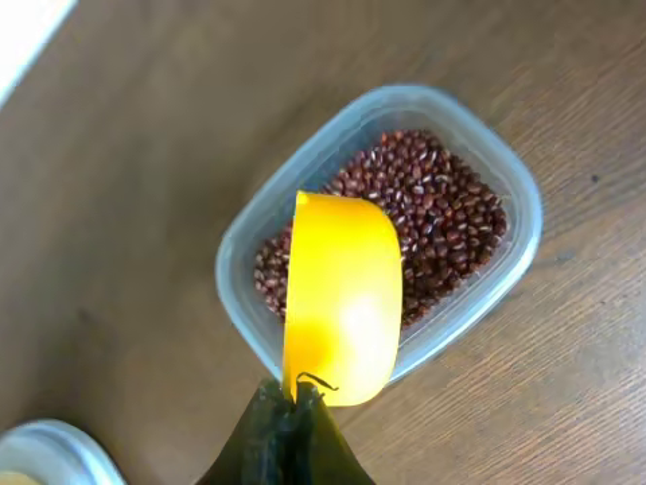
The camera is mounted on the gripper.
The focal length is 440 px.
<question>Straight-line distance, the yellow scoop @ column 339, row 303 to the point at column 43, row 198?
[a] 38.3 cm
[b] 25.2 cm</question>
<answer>[a] 38.3 cm</answer>
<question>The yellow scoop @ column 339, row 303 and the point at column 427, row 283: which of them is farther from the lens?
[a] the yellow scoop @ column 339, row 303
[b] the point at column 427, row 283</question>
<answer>[b] the point at column 427, row 283</answer>
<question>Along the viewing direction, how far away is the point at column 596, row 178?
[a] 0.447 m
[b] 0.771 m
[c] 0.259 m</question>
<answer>[c] 0.259 m</answer>
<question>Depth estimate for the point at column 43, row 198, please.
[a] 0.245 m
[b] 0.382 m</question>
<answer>[b] 0.382 m</answer>
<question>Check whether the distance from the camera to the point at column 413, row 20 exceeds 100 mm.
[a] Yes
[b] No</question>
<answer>[a] Yes</answer>
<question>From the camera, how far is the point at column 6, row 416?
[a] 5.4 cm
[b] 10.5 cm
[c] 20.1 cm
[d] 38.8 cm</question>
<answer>[d] 38.8 cm</answer>
